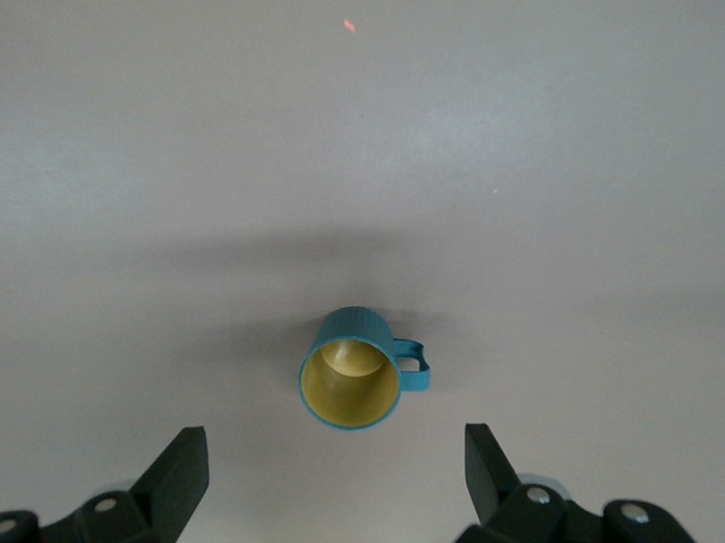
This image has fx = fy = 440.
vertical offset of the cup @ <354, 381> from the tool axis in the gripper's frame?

Down by 7.9 centimetres.

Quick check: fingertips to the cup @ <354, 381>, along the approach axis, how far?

26.3 centimetres.

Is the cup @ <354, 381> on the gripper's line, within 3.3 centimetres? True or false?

False.

